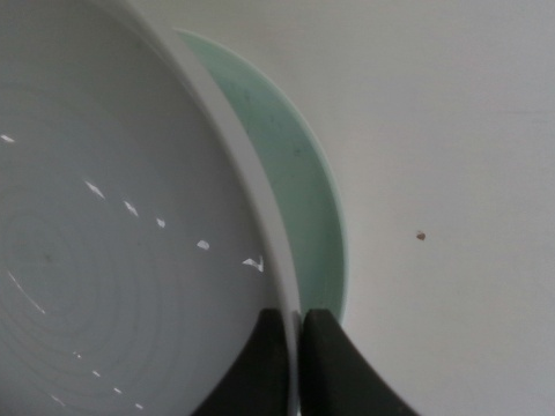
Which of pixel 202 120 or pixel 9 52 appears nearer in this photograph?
pixel 9 52

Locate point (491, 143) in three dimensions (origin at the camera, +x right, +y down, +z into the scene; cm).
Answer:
(8.0, -2.4, 19.8)

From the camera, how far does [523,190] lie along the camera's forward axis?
19.6 centimetres

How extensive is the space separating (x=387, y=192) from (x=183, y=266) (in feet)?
0.335

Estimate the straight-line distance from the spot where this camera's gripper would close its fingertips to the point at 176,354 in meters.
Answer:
0.042

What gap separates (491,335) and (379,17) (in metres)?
0.130

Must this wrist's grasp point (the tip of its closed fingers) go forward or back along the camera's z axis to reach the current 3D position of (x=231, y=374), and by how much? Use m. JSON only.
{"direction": "back", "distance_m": 0.033}

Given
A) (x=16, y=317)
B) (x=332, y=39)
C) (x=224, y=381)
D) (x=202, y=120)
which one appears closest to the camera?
(x=224, y=381)

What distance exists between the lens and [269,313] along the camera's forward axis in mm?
112

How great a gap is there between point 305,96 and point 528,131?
85 millimetres

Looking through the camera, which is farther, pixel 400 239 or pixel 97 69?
pixel 400 239

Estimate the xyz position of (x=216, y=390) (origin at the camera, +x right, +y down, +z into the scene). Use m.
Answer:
(-0.009, 0.028, 0.081)

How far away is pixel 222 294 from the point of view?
0.454 feet

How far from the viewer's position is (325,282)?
218mm

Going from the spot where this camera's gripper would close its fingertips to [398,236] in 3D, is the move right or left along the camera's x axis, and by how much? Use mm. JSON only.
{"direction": "right", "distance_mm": 44}

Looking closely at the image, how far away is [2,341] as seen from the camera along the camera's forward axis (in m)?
0.159

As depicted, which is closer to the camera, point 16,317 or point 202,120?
point 16,317

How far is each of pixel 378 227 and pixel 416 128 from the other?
4.1cm

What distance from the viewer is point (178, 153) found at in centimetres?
13.2

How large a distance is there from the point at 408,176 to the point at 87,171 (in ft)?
0.405

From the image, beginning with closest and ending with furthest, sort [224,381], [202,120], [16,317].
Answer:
[224,381], [16,317], [202,120]

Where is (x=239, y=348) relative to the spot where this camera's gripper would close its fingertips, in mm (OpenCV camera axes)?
(-14, 6, 20)

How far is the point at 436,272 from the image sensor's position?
208 millimetres

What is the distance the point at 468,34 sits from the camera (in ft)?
0.645

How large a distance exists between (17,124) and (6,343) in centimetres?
6.9

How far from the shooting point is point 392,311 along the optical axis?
215mm

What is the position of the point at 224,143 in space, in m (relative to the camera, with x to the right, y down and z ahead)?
(-0.019, -0.023, 0.189)
